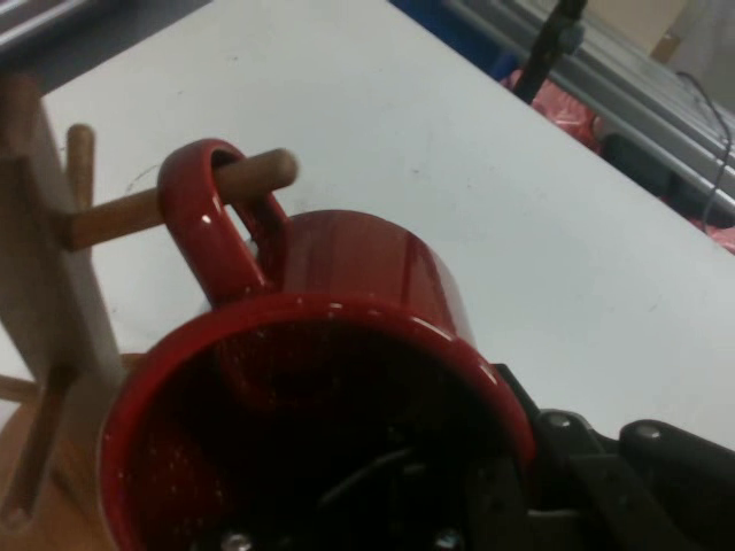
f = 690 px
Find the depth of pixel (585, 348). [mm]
521 mm.

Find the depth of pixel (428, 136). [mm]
597 mm.

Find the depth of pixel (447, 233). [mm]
550 mm.

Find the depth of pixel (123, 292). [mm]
473 mm.

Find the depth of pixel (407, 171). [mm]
573 mm.

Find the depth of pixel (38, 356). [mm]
213 mm.

